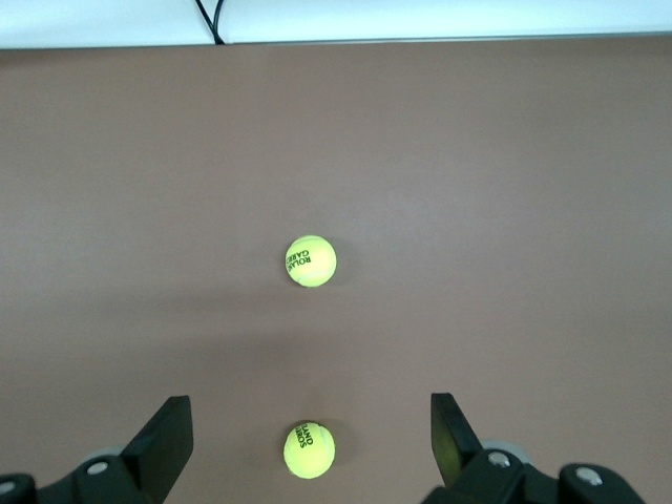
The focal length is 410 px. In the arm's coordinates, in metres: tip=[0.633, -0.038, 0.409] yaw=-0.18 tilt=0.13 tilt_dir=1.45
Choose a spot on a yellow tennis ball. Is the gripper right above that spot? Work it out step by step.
Yellow tennis ball: pixel (309, 446)
Spot straight below the gripper: (330, 300)
Gap right in the picture ~ -0.030 m
Gap up in the picture ~ -0.178 m
Picture right, in the arm's axes = (cos(yaw), sin(yaw)) = (cos(-0.18), sin(-0.18)) = (0.984, -0.179)
Picture up, in the arm's axes = (-sin(yaw), cos(yaw)) = (0.179, 0.984)
Move = gap right * picture right + gap up * picture up = -0.030 * (0.984, -0.179) + (-0.178) * (0.179, 0.984) = (-0.061, -0.170) m
Target = tip + move = (0.633, -0.038) + (-0.061, -0.170) = (0.572, -0.208) m
Length of the move = sqrt((-0.061)**2 + (-0.170)**2) = 0.181 m
Lined up (within 0.02 m)? 0.181 >= 0.02, so no
